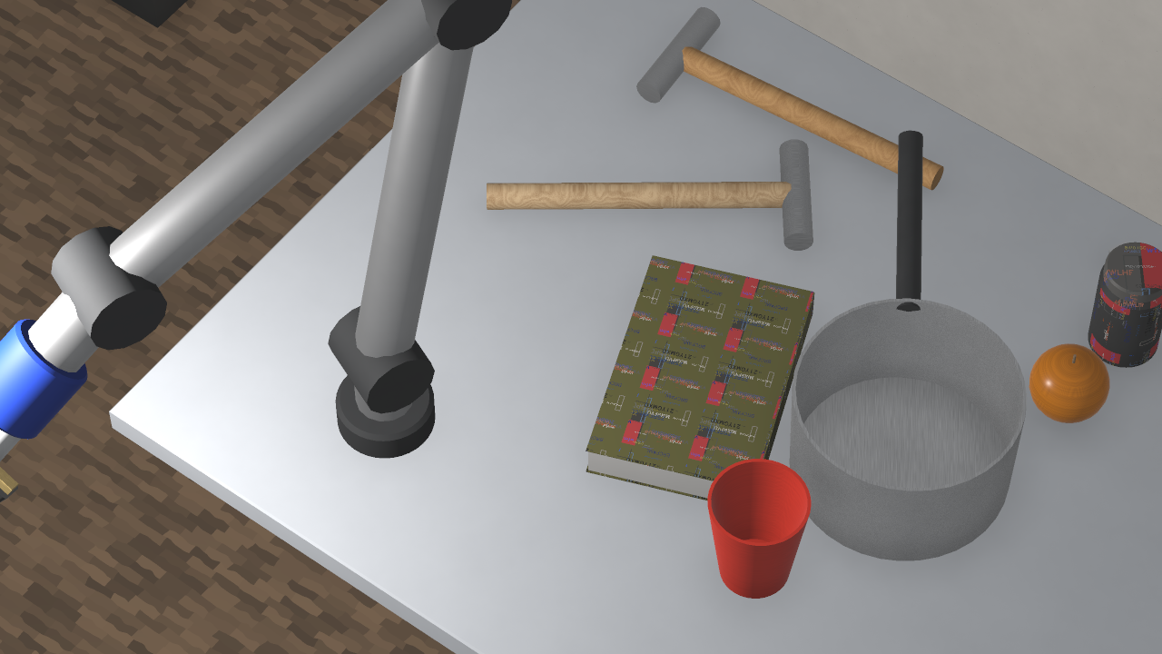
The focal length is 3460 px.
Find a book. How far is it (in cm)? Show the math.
Position in the image: (698, 377)
Endpoints: (618, 357), (783, 407)
Apparent span = √((783 - 618)² + (407 - 357)²) = 172 px
Real span ≈ 15.5 cm
Distance from the camera = focal length × real span / apparent span = 3460 × 15.5 / 172 = 311.8 cm
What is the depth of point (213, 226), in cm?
269.3
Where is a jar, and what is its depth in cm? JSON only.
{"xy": [1127, 306], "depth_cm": 303.0}
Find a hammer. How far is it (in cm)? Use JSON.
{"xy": [764, 95], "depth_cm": 326.3}
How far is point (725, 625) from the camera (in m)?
2.951
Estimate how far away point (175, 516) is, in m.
3.993
